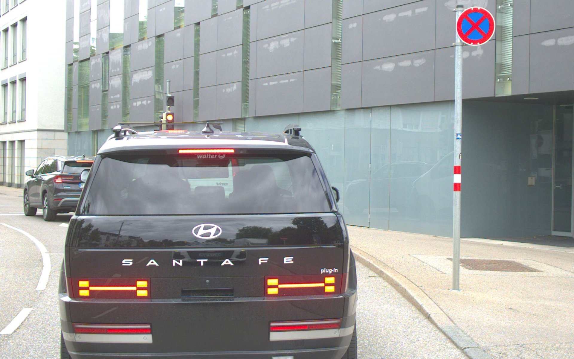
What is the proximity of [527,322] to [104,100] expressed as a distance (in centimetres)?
3697

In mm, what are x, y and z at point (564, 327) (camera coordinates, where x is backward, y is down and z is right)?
(-9043, 1326, 2466)

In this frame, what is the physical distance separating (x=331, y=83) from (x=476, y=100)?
228 inches

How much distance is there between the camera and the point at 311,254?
579cm

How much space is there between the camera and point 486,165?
20780 mm

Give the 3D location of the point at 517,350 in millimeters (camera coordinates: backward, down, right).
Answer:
(-8103, 1374, 1834)

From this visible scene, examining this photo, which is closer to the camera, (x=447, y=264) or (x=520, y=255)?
(x=447, y=264)

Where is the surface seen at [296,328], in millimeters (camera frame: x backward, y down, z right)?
(-5830, 865, 64)

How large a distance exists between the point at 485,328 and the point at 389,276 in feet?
13.5

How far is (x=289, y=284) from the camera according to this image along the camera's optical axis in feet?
19.1

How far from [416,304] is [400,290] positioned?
129 cm

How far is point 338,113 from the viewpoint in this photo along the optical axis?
25431 mm

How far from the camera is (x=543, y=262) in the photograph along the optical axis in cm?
1531

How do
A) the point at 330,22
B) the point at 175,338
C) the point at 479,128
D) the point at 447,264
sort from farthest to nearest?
1. the point at 330,22
2. the point at 479,128
3. the point at 447,264
4. the point at 175,338

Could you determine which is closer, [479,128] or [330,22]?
[479,128]

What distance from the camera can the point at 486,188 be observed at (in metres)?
20.8

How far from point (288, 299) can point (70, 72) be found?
51398mm

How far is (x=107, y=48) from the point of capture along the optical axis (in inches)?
1735

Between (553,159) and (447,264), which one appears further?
(553,159)

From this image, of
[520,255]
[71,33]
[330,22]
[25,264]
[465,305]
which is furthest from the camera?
[71,33]

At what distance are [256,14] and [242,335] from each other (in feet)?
81.5

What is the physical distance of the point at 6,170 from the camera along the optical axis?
67180 mm

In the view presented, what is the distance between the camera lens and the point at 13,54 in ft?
212
